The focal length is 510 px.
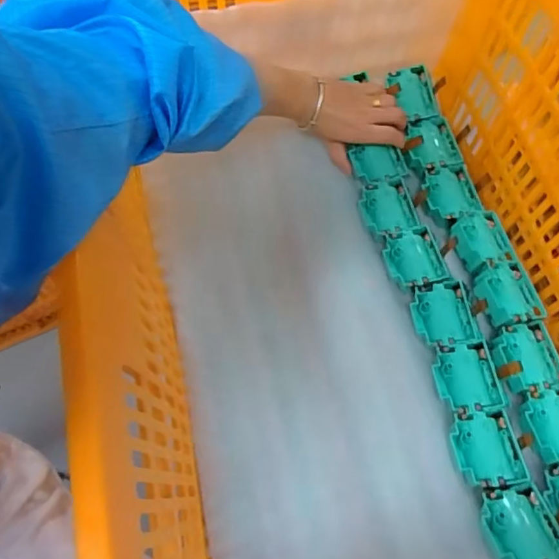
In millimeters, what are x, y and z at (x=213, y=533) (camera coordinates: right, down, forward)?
(-67, 257, 518)

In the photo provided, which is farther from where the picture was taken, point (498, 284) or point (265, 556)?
point (498, 284)

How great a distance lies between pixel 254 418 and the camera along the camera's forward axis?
56.6 centimetres

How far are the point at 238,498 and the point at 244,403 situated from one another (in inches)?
3.81

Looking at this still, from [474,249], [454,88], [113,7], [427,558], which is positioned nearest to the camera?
[113,7]

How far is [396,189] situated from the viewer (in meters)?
0.648

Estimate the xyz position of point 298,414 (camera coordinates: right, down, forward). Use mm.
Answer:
(21, 150, 566)

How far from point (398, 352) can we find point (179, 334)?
252 mm

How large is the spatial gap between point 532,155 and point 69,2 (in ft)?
1.579

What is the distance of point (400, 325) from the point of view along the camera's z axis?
600 mm

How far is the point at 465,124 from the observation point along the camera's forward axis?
2.174 feet

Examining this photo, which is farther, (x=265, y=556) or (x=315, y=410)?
(x=315, y=410)

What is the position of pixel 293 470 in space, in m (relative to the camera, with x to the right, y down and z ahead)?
(0.015, 0.204, 0.545)

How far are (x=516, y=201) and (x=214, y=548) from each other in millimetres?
508

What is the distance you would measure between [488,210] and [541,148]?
0.356 ft

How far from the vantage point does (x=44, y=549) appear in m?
0.524

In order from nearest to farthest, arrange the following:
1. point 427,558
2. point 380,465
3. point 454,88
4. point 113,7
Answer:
1. point 113,7
2. point 427,558
3. point 380,465
4. point 454,88

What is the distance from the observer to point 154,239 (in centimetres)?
58.7

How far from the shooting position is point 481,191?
64.0 cm

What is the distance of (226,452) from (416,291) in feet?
0.931

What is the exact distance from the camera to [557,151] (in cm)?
52.4

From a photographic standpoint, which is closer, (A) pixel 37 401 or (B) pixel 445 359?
(B) pixel 445 359

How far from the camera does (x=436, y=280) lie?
0.598 metres
